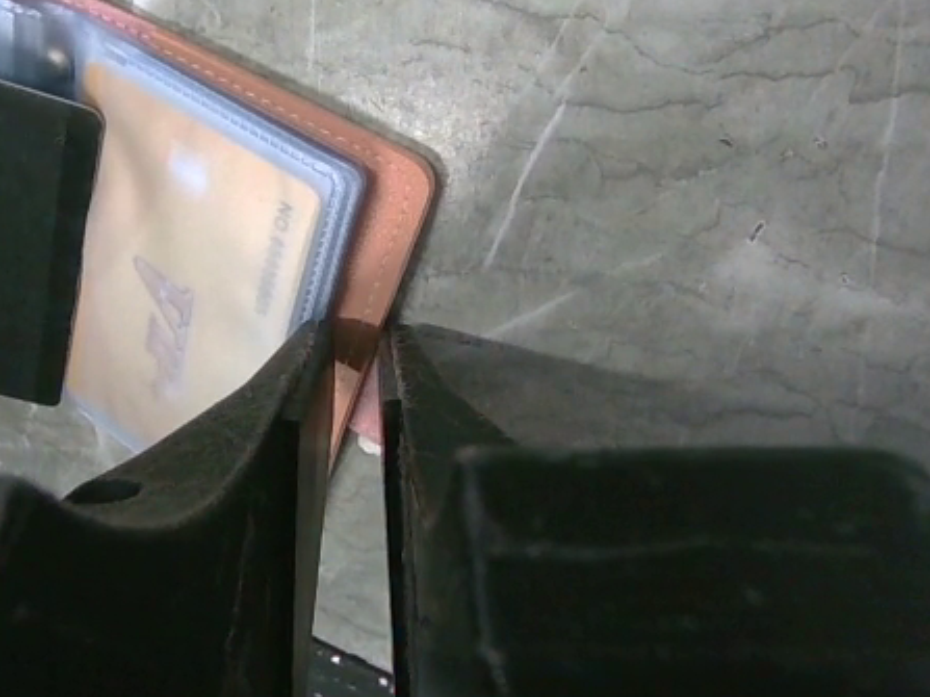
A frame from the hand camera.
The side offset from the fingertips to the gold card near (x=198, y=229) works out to three centimetres left.
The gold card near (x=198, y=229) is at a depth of fifteen centimetres.
